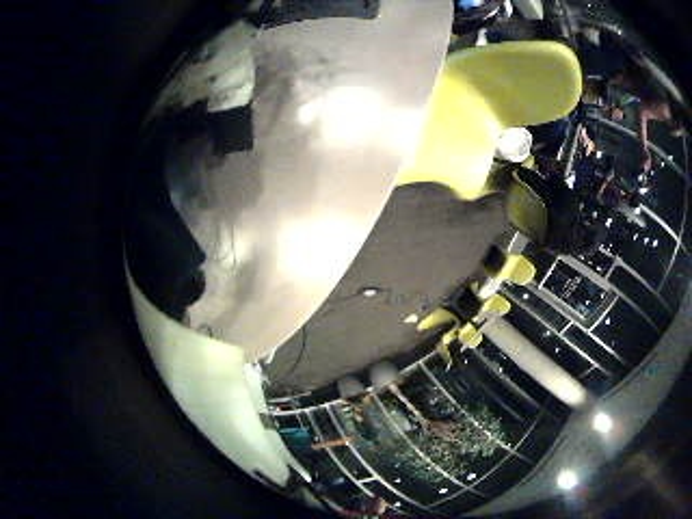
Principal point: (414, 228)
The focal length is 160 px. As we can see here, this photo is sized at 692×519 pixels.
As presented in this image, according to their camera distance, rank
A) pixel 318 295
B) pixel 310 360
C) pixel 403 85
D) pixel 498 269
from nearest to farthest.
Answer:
pixel 403 85, pixel 318 295, pixel 310 360, pixel 498 269

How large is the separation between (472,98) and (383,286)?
1.430 metres

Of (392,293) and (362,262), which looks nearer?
(362,262)

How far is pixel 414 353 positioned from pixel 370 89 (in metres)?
4.078

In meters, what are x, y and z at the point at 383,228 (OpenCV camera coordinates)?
(-0.215, -0.002, 1.103)

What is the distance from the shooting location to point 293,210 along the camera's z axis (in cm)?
11.2

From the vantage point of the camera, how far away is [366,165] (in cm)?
13.3

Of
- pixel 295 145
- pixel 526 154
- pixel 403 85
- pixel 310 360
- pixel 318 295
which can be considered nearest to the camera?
pixel 295 145

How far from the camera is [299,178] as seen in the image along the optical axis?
10.5 centimetres

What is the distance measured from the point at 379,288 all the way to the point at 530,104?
61.19 inches

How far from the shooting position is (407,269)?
57.64 inches

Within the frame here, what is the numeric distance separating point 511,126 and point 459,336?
3217 mm

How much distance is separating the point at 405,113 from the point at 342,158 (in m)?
0.071

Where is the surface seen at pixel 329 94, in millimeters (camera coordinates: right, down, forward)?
(-62, -98, 88)

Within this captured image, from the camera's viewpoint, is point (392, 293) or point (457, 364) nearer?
point (392, 293)

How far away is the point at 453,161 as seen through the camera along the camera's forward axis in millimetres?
574

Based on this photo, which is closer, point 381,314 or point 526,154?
point 526,154

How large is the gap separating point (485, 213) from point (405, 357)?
3.291m

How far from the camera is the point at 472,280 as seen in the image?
2.669 meters

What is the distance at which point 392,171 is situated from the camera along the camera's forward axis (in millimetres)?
152

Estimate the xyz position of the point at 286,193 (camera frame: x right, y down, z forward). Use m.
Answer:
(-0.099, -0.027, 0.103)

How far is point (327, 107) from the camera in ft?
0.302

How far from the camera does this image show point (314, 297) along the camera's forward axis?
0.523ft
